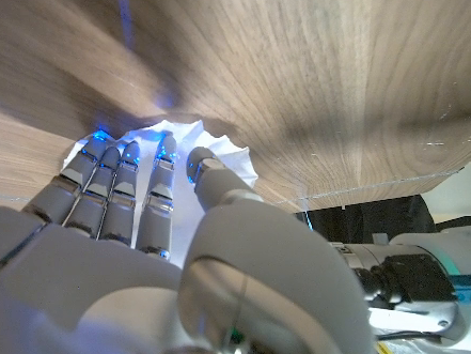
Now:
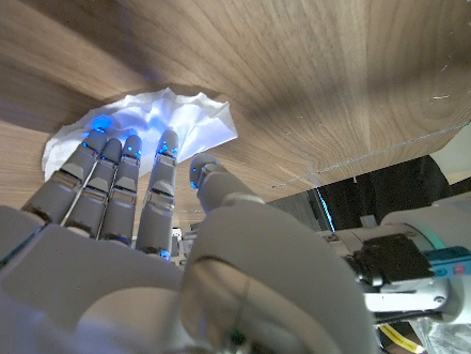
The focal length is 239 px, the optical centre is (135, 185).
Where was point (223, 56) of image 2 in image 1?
[215, 72]
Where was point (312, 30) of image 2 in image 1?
[311, 59]
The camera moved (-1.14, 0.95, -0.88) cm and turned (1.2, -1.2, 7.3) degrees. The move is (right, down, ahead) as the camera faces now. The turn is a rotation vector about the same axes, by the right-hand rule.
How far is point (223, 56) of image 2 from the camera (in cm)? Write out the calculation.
In image 1: (215, 72)
Lens distortion: small, but non-square pixels can throw off triangulation
Estimated depth ≈ 12.3 cm
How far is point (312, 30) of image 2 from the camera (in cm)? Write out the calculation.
In image 1: (311, 59)
Lens distortion: small, but non-square pixels can throw off triangulation
Estimated depth ≈ 12.1 cm
